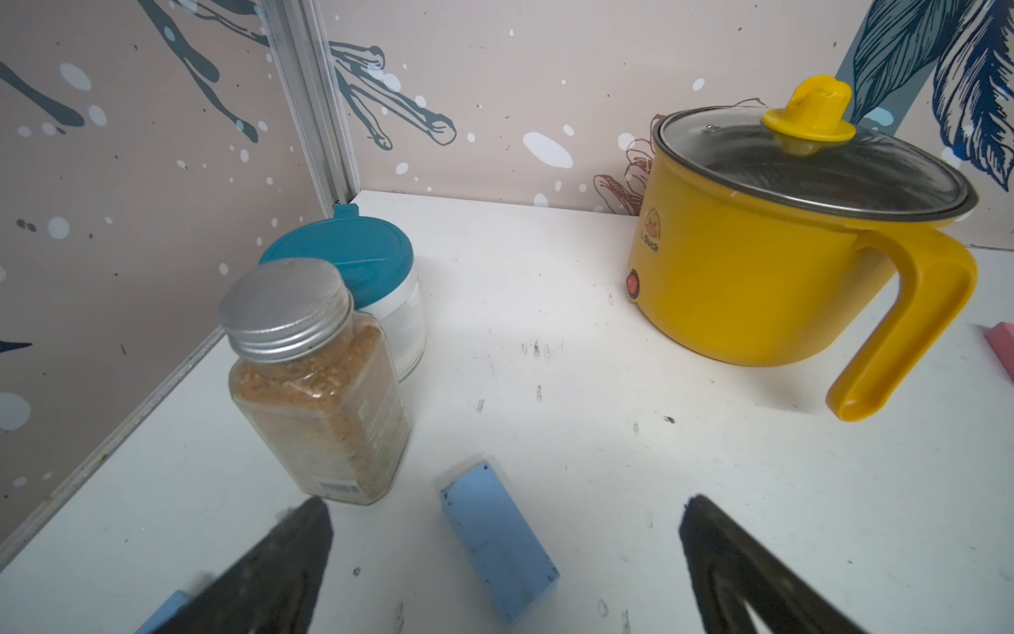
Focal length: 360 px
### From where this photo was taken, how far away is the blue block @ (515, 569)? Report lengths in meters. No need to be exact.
about 0.16 meters

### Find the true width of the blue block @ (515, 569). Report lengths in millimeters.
about 29 millimeters

